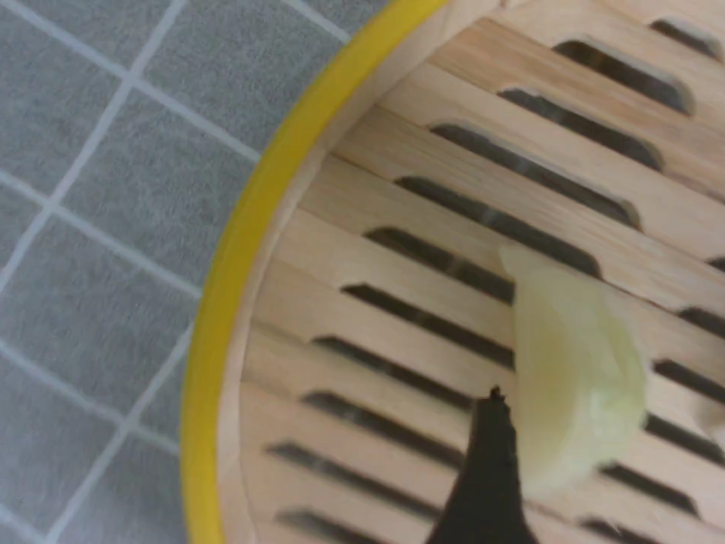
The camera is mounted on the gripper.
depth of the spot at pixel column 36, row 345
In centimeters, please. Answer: Close to 18.6 centimeters.
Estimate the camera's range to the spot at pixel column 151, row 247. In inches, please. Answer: Close to 7.2 inches.
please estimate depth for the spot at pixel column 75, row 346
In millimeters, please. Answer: 185 millimeters from the camera.
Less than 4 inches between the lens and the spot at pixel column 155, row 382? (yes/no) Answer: no
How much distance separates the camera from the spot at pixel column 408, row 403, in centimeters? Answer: The camera is 15.6 centimeters from the spot at pixel column 408, row 403.
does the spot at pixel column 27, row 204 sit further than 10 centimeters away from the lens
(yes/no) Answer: yes
